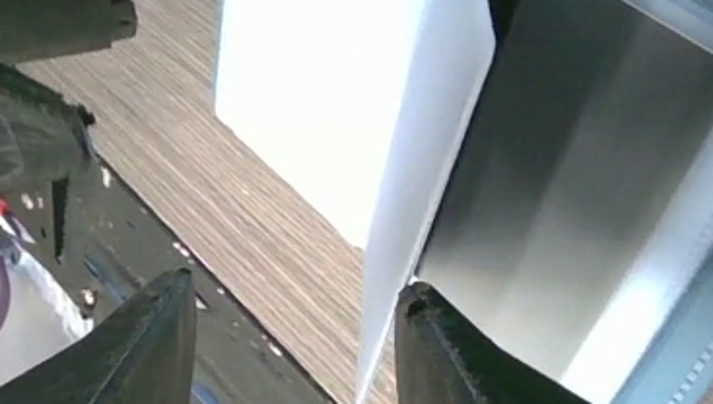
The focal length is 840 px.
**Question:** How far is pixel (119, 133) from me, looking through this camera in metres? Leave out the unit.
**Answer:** 0.322

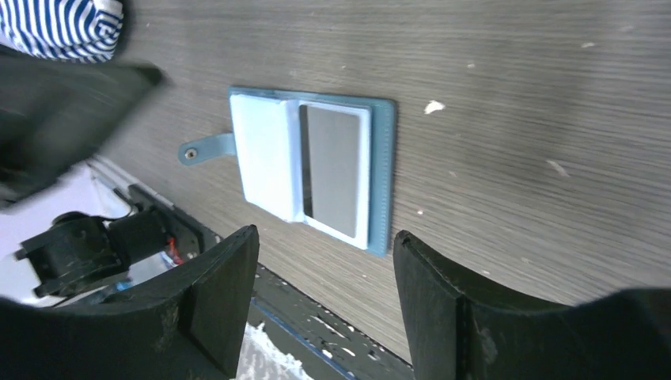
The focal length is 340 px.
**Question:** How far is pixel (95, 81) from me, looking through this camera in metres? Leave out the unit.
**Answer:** 0.156

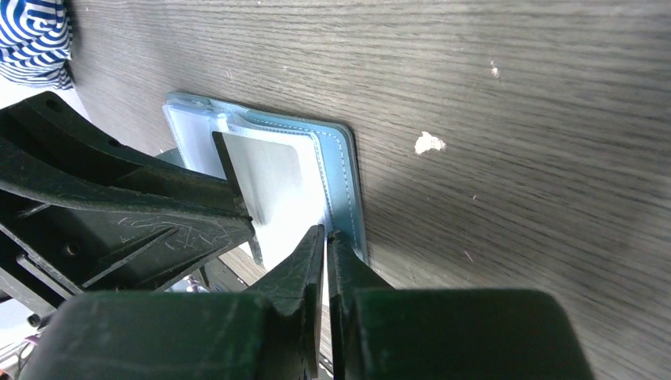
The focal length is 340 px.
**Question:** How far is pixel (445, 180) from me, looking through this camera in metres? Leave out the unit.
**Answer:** 0.098

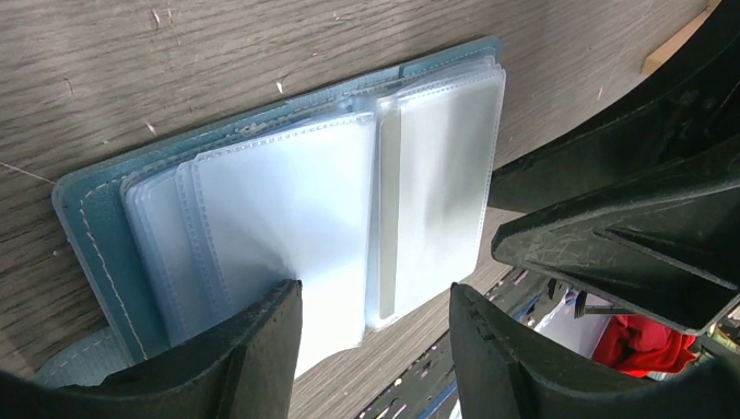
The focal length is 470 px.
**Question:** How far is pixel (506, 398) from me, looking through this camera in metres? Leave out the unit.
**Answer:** 0.077

